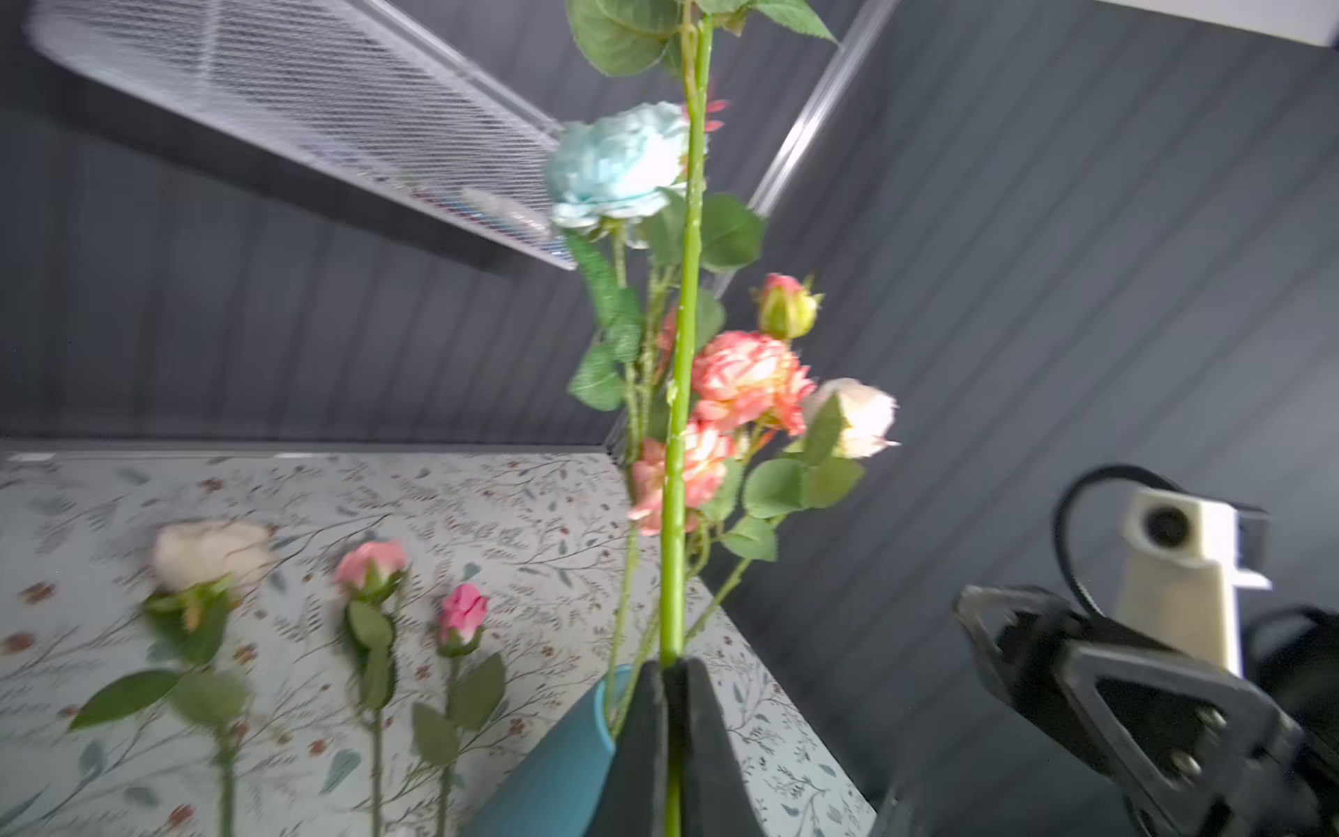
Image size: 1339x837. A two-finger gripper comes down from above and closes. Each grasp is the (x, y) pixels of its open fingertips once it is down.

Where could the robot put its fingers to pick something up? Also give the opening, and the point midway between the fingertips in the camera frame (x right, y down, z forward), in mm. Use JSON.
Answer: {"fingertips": [[345, 668], [403, 646]], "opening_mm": 51, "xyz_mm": [-279, 210, 444]}

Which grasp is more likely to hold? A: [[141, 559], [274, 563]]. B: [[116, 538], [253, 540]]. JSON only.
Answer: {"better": "A", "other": "slips"}

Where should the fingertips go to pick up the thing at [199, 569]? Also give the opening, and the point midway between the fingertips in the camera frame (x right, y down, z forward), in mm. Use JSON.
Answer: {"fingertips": [[143, 550], [248, 598]], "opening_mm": 88, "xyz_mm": [-412, 127, 407]}

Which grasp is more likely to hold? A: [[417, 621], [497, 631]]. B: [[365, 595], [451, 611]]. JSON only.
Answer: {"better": "A", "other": "finger_hits_object"}

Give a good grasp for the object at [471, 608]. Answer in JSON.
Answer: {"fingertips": [[428, 624], [487, 630]]}

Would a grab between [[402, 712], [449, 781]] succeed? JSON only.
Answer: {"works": false, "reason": "slips"}

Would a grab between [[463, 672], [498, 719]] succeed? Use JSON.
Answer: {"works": true}

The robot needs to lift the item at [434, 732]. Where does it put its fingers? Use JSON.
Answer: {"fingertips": [[440, 676], [501, 735]]}

